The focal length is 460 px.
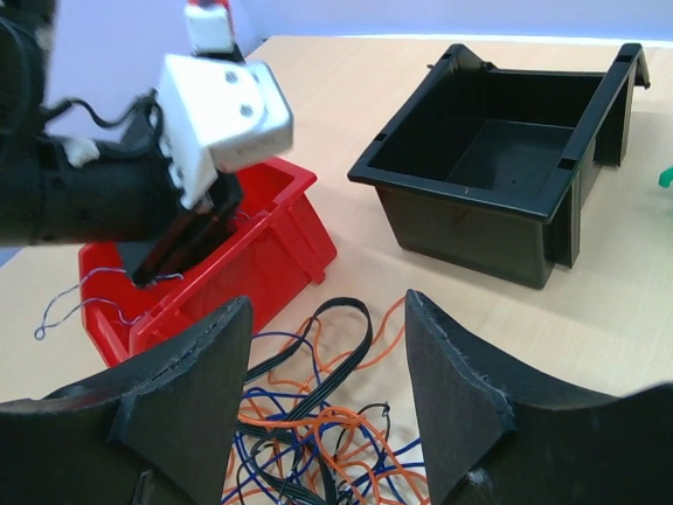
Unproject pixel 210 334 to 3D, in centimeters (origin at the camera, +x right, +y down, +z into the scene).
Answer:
(-2.9, 1.9, 10.6)

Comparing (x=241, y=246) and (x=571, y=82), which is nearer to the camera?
(x=241, y=246)

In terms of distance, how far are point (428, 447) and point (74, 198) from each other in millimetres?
196

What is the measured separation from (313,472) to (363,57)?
0.45m

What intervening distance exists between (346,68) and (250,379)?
39.2cm

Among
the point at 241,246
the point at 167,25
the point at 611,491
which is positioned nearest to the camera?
the point at 611,491

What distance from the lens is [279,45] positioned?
0.65m

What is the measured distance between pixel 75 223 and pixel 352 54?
0.42 m

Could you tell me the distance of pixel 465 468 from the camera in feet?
0.25

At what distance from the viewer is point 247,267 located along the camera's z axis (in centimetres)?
28.7

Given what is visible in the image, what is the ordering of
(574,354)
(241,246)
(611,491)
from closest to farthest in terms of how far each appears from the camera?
(611,491) → (574,354) → (241,246)

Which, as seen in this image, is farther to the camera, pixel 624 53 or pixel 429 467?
pixel 624 53

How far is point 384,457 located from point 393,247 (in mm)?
146

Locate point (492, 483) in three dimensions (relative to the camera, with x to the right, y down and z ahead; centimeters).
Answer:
(2.1, 3.2, 6.3)

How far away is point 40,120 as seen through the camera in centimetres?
19.3

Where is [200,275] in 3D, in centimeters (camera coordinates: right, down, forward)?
(-7.7, 1.3, 26.3)

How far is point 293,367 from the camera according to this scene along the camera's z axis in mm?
295

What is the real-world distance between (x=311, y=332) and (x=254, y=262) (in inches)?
2.41

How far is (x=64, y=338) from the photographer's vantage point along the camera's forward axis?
0.40 m

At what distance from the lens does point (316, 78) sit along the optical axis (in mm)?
540

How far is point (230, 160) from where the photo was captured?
0.710 ft

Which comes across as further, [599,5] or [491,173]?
[599,5]

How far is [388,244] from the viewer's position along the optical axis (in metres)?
0.33
